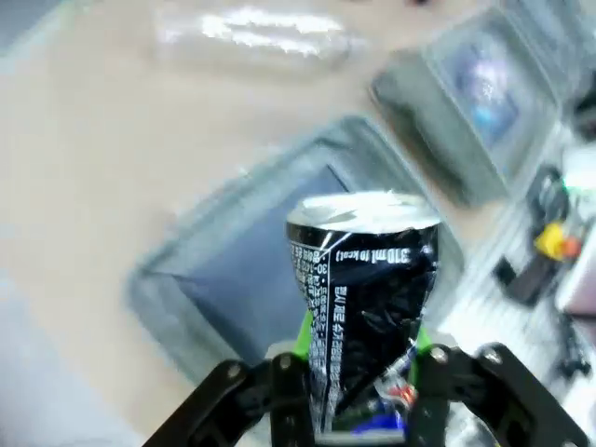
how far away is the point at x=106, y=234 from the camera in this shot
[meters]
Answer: 0.317 m
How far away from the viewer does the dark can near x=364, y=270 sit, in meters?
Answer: 0.092 m
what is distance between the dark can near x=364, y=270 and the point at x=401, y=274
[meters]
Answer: 0.011 m
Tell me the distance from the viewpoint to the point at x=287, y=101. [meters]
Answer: 0.381 m
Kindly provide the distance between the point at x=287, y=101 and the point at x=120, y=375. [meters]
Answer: 0.364 m
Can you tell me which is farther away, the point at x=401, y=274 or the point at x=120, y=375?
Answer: the point at x=120, y=375
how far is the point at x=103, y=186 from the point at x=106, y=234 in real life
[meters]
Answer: 0.051 m
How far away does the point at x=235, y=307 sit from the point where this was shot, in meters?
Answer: 0.336 m
